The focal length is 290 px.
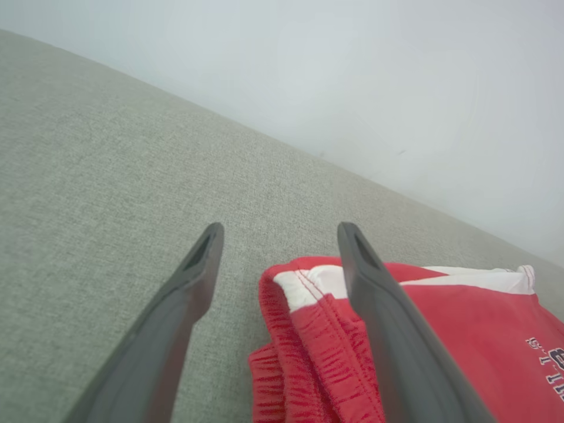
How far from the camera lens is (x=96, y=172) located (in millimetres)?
171

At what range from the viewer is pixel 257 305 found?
156mm

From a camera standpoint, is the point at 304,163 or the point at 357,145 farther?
the point at 357,145

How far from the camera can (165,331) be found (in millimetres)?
66

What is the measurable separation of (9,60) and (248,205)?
0.742ft

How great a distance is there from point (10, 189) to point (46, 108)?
83 mm

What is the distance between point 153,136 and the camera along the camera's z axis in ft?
0.72

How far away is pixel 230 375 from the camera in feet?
0.41

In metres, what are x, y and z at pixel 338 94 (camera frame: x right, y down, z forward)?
(0.087, -0.179, 0.442)

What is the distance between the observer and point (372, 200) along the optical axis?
12.12 inches

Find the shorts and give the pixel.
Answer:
[460,329]

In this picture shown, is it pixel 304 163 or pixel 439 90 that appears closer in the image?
pixel 304 163

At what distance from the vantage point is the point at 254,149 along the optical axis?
27.1 centimetres

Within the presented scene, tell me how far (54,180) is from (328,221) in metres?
0.19

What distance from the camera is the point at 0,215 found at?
130 mm

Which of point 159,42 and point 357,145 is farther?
point 357,145

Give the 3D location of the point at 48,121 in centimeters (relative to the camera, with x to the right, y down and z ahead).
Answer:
(-15.6, -6.0, 18.4)

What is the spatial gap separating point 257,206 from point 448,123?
402 mm
